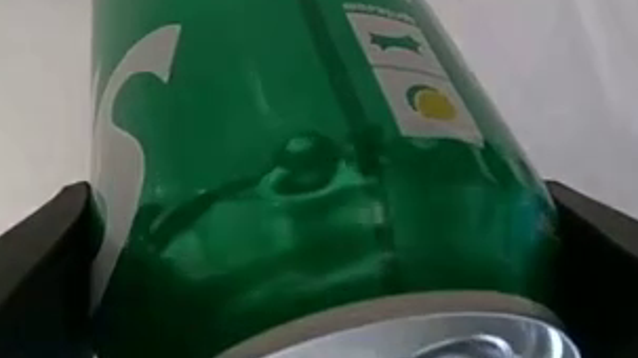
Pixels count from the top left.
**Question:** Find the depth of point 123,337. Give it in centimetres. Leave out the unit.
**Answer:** 8.0

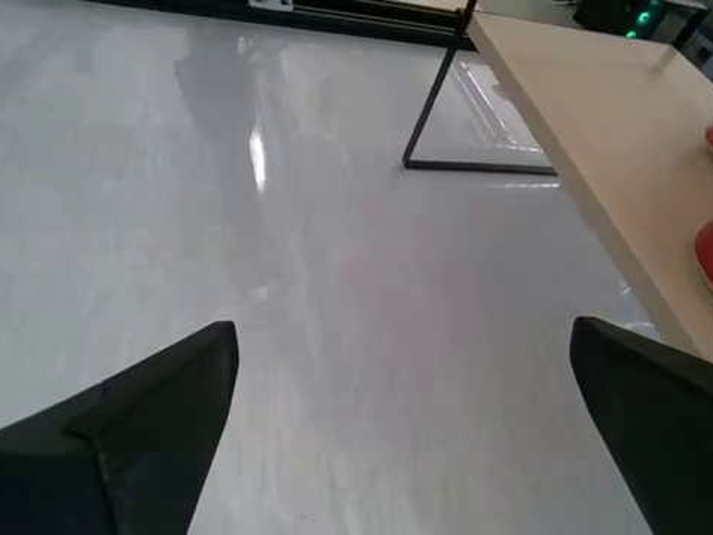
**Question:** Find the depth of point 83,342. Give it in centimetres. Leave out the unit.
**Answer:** 28.2

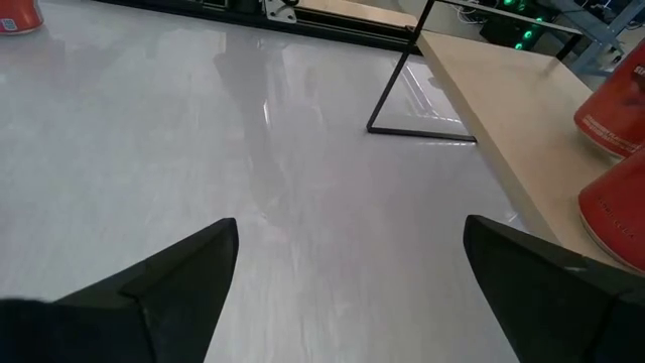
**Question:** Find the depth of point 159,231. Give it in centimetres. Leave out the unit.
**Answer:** 28.7

